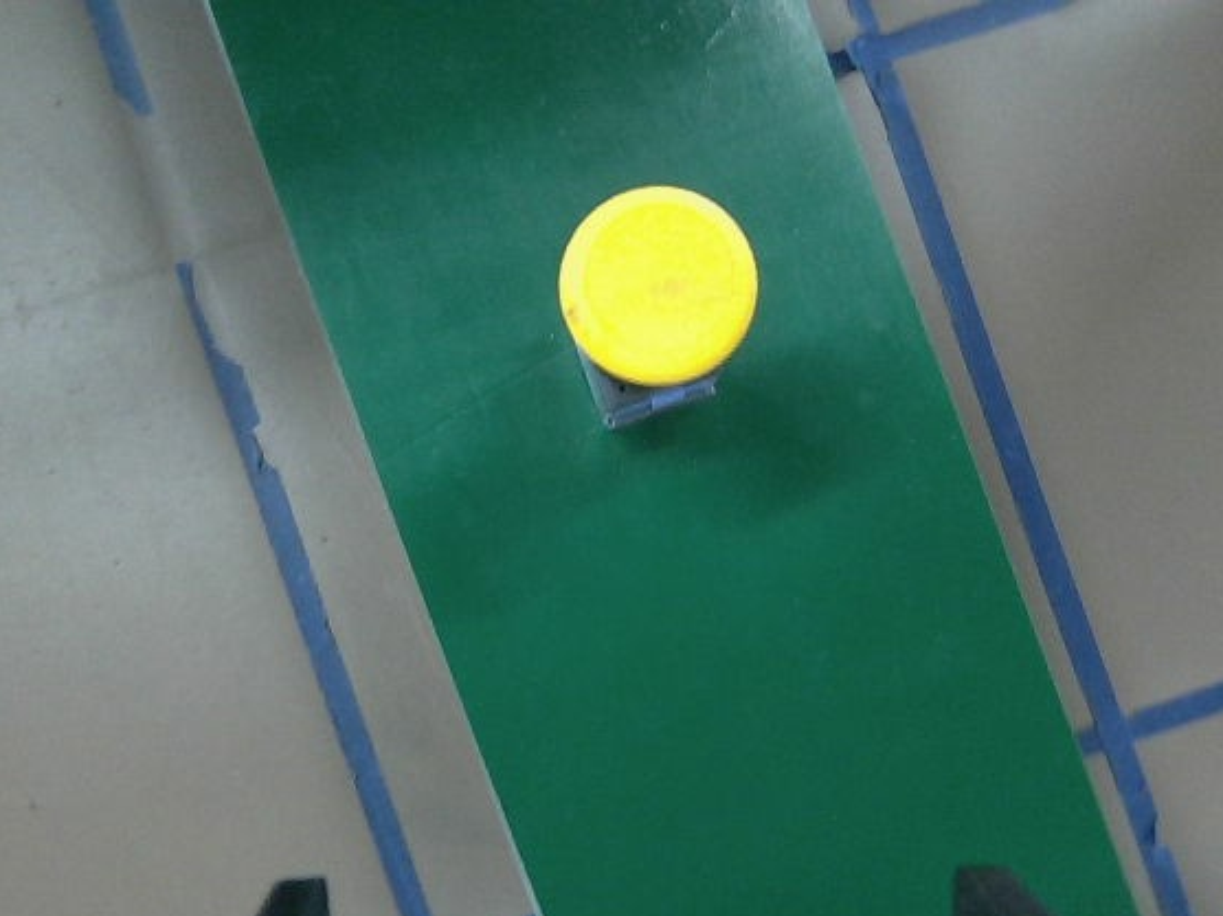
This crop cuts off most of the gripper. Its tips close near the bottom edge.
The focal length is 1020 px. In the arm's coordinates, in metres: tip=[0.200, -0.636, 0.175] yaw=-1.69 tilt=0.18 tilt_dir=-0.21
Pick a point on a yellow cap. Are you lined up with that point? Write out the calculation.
Yellow cap: pixel (659, 264)
Spot straight below the gripper: (600, 774)
Offset right in the picture ≈ 0.013 m
Offset up in the picture ≈ 0.117 m
Picture right, in the arm's axes = (cos(yaw), sin(yaw)) = (cos(-1.69), sin(-1.69)) = (-0.119, -0.993)
Picture up, in the arm's axes = (-sin(yaw), cos(yaw)) = (0.993, -0.119)
Move = offset right · picture right + offset up · picture up = 0.013 · (-0.119, -0.993) + 0.117 · (0.993, -0.119) = (0.115, -0.027) m
Goal = tip + move = (0.200, -0.636) + (0.115, -0.027) = (0.315, -0.663) m
Distance to move = √(0.115² + (-0.027)²) = 0.118 m
Lined up (within 0.02 m)? 0.118 ≥ 0.02, so no
